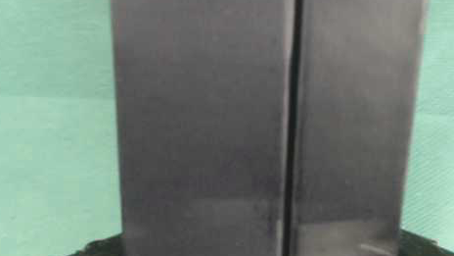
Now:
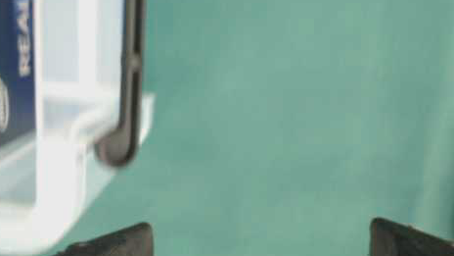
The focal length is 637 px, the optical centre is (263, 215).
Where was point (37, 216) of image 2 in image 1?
out of view
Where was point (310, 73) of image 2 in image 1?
out of view
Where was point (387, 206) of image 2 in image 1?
out of view
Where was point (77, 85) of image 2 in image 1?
out of view
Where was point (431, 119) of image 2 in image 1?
out of view
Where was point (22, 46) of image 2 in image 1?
out of view
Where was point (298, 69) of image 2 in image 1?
out of view
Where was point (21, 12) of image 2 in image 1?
out of view
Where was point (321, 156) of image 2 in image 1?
out of view
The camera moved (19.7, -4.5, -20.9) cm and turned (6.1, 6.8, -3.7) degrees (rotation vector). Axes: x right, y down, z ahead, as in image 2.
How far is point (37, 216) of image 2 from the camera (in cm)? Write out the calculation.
In image 1: out of view, so can't triangulate
Depth ~ 22.6 cm
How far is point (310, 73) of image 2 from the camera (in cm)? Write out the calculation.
In image 1: out of view, so can't triangulate
Depth ~ 36.9 cm
